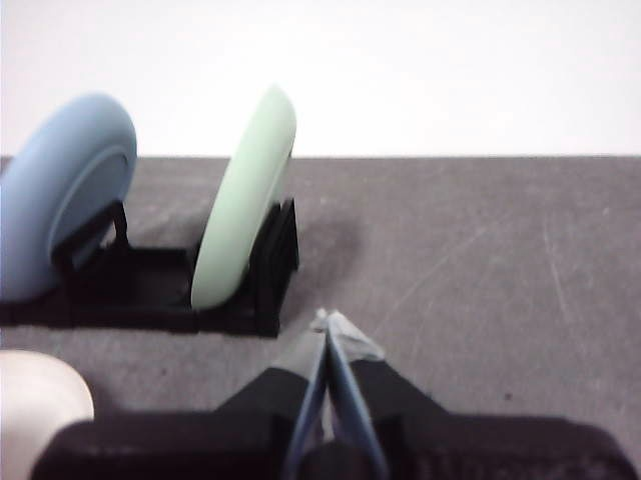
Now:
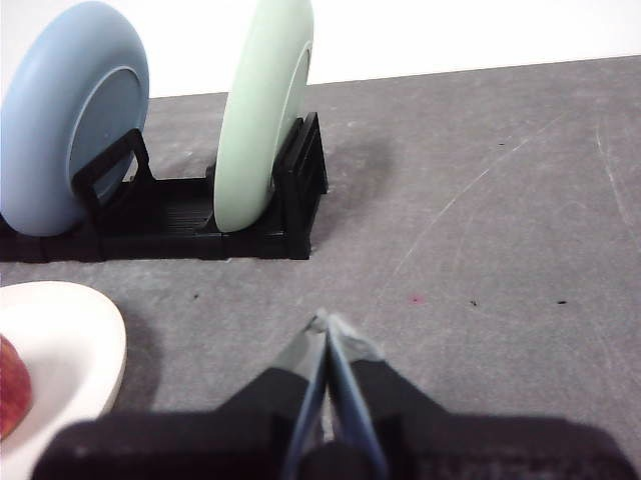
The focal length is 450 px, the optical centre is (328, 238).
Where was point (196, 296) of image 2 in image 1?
[164, 372]
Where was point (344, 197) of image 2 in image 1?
[313, 275]
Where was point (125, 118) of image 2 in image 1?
[109, 192]
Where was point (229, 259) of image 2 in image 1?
[199, 333]
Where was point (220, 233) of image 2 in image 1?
[194, 310]
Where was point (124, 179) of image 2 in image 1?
[100, 245]
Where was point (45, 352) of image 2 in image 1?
[9, 425]
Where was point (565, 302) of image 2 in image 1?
[511, 397]
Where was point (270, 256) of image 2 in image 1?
[240, 333]
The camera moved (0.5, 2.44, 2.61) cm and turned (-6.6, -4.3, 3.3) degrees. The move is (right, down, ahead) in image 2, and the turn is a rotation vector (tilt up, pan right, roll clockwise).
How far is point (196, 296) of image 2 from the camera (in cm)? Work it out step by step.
In image 1: (164, 372)
Lens distortion: small
Without the rotation = (164, 372) rotated by (6.6, 4.3, -3.3) degrees = (211, 323)
Shift in y = 323 - 296 = 27 px
Pixels from centre = 323 - 238 = 85 px
Depth = (focal length * move down - pixels from centre * move ahead) / shift = (450 * 2.44 - 85 * 2.61) / 27 = (1098 - 221.85) / 27 = 876.15 / 27 = 32.4 cm
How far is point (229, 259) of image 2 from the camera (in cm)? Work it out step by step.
In image 1: (199, 333)
Lens distortion: small
Without the rotation = (199, 333) rotated by (6.6, 4.3, -3.3) degrees = (241, 285)
Shift in y = 285 - 259 = 26 px
Pixels from centre = 285 - 238 = 47 px
Depth = (focal length * move down - pixels from centre * move ahead) / shift = (450 * 2.44 - 47 * 2.61) / 26 = (1098 - 122.67) / 26 = 975.33 / 26 = 37.5 cm
